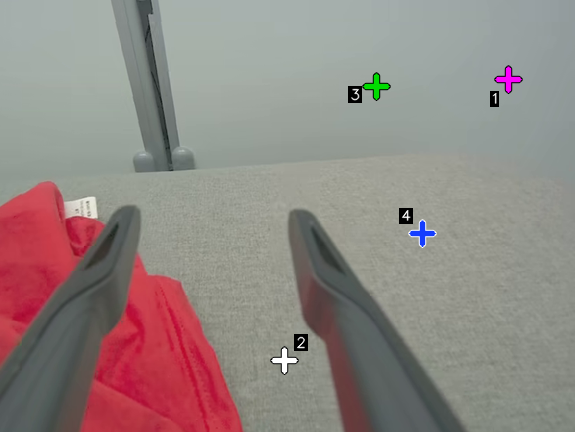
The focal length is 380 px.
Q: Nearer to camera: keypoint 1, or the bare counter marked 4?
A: The bare counter marked 4 is in front.
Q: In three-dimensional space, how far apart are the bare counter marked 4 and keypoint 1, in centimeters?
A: Around 47.5 centimetres.
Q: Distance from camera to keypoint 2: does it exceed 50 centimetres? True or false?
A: false
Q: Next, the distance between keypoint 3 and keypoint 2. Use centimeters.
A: It's about 52.3 centimetres.
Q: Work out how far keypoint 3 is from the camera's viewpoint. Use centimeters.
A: Roughly 62.5 centimetres from the viewpoint.
